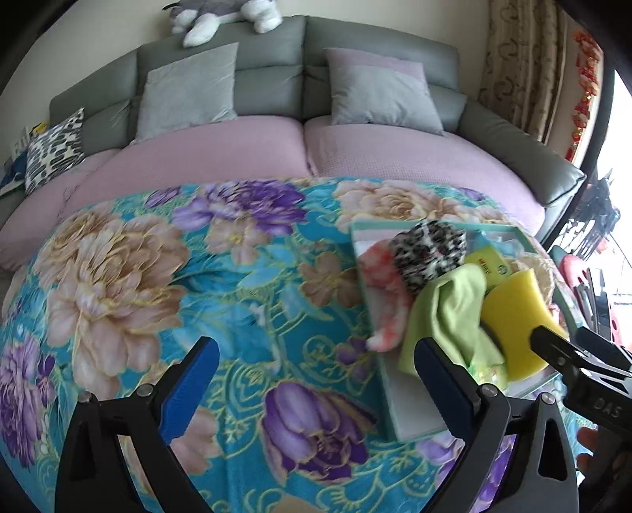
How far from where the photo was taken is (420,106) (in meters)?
0.633

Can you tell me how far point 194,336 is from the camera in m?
0.202

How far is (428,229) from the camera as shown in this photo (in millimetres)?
192

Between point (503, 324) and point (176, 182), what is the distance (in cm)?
54.2

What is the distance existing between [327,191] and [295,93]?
68.9 cm

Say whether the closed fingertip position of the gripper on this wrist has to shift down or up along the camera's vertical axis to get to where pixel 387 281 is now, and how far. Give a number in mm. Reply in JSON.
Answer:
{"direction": "up", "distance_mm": 25}

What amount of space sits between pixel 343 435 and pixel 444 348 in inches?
4.01

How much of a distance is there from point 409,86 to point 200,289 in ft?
2.926

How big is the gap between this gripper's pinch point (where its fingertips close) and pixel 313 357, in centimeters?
8.0

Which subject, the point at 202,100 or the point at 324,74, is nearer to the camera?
the point at 202,100

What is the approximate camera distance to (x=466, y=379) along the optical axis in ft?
0.234

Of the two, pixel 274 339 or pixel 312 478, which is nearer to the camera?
pixel 312 478

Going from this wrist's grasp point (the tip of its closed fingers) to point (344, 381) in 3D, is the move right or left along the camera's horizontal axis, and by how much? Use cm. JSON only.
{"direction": "right", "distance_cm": 2.5}

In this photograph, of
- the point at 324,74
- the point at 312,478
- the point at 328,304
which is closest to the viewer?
the point at 312,478

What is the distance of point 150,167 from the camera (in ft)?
1.447

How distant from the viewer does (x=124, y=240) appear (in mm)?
278

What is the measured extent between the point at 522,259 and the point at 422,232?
0.519 ft

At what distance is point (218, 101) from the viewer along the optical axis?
2.014 ft

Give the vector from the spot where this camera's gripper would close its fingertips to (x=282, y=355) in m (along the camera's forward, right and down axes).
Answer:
(0.069, -0.028, 0.037)

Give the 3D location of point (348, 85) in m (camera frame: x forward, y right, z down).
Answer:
(0.610, 0.110, -0.604)

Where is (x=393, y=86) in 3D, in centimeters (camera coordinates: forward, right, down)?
(60.8, 26.3, -62.3)

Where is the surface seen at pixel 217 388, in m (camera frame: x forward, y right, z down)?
(0.175, -0.082, 0.098)

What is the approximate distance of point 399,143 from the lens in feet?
1.819

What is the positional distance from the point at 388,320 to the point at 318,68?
0.979 m

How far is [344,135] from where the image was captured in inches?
22.70

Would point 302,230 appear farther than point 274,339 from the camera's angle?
Yes

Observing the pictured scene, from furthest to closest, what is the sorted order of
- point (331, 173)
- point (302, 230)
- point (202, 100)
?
point (202, 100) → point (331, 173) → point (302, 230)
